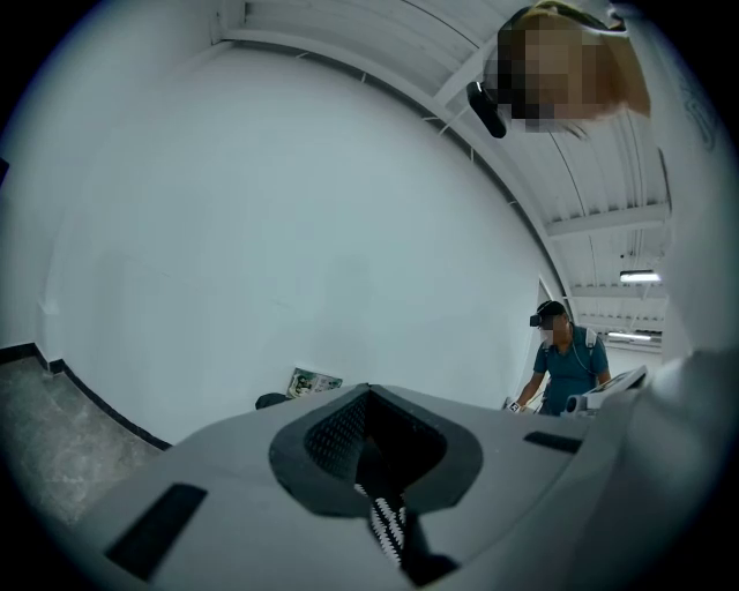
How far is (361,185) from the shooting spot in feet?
2.72

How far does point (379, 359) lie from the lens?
82.5 cm

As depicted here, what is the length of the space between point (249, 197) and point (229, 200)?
0.305 ft

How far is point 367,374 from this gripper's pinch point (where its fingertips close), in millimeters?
760

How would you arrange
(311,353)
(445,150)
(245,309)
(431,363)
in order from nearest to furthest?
(245,309) < (311,353) < (431,363) < (445,150)

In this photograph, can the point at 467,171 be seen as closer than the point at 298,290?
No

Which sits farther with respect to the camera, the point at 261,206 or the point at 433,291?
the point at 433,291

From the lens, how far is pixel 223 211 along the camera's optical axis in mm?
558

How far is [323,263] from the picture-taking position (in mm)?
740

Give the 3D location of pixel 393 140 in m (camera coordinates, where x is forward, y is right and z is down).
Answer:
(0.931, 0.149, -1.054)

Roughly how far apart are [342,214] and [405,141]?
0.82m

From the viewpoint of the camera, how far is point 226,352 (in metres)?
0.56

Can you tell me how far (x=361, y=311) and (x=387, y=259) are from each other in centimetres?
29.5

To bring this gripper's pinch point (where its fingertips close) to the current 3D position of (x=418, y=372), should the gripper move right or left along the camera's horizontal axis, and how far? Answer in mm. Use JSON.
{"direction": "right", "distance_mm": 260}

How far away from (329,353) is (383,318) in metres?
0.31

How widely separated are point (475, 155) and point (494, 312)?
1.49 m

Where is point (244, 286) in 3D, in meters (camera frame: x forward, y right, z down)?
(0.602, -0.503, -0.040)

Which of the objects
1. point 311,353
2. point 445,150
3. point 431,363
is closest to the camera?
point 311,353

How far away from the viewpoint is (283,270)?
2.197ft

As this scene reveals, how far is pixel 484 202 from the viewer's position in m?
1.29

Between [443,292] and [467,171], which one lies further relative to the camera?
[467,171]

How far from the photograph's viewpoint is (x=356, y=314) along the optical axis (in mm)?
791

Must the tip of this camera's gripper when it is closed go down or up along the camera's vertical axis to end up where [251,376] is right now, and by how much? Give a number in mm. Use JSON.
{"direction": "down", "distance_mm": 276}

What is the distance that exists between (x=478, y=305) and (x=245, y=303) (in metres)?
1.40

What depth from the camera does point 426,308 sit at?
95.6 cm

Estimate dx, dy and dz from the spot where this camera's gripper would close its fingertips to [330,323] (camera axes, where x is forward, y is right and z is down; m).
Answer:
(0.632, -0.183, 0.065)

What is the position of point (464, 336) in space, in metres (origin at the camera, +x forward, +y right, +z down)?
(1.082, 0.635, 0.270)
